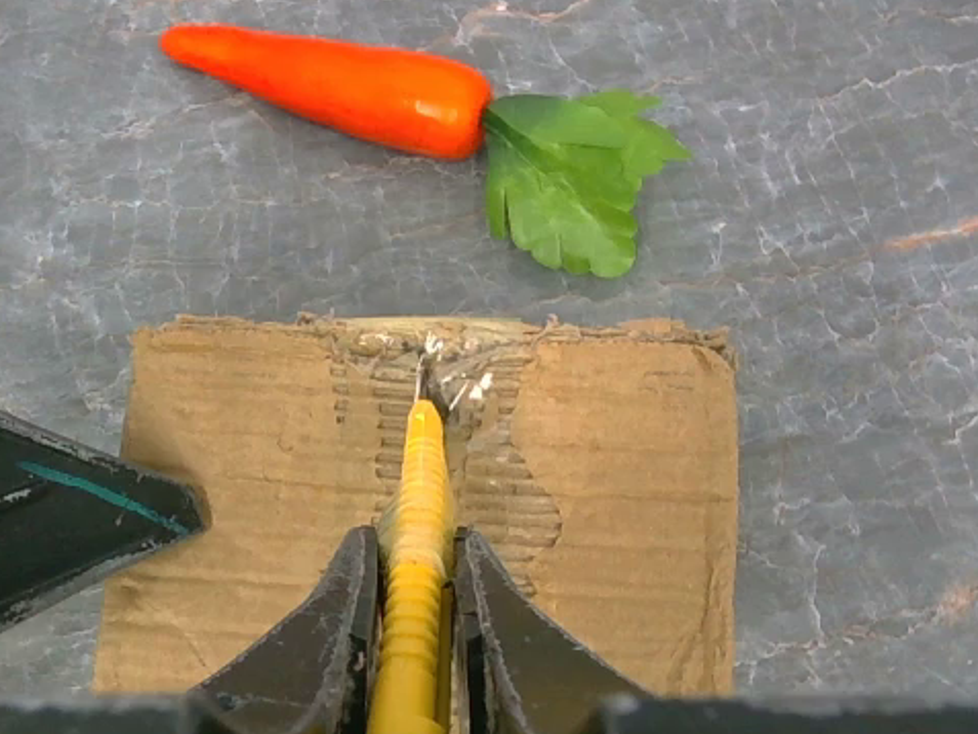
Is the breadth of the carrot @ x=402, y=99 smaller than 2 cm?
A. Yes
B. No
B

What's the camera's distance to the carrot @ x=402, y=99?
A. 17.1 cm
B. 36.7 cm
B

